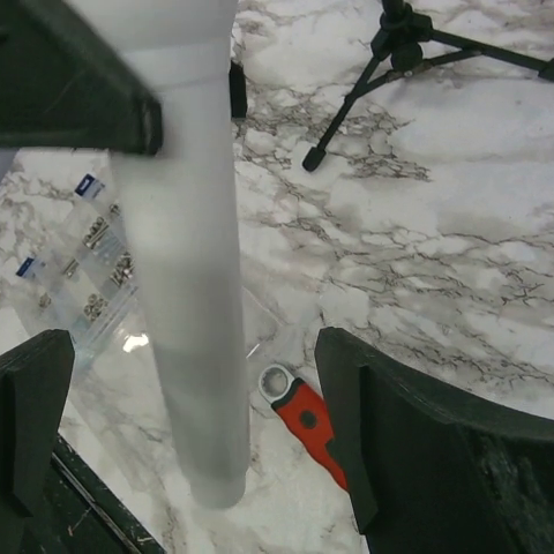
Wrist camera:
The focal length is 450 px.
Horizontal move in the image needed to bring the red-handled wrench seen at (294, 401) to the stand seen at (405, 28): right.
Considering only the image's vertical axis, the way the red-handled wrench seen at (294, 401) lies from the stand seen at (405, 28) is down.
